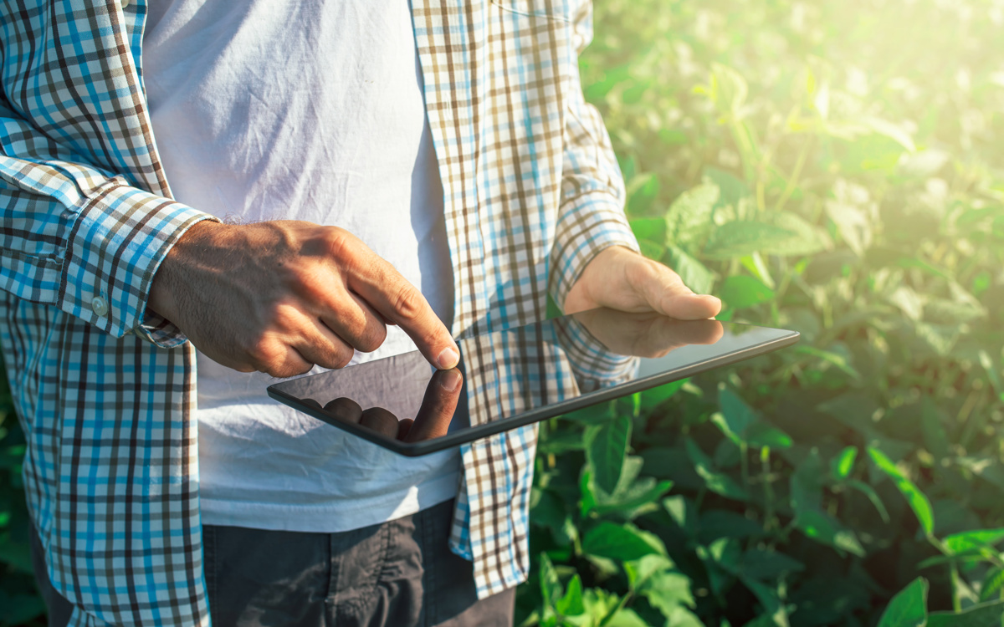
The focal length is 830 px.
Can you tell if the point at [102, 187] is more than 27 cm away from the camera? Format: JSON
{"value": true}
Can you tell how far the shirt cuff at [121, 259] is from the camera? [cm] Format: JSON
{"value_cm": 41.4}
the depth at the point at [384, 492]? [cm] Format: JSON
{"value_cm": 53.5}
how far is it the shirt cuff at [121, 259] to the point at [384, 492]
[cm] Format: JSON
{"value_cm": 21.8}
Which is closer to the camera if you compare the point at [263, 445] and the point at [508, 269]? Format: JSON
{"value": "point at [263, 445]"}
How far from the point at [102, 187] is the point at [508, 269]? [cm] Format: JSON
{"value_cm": 26.4}
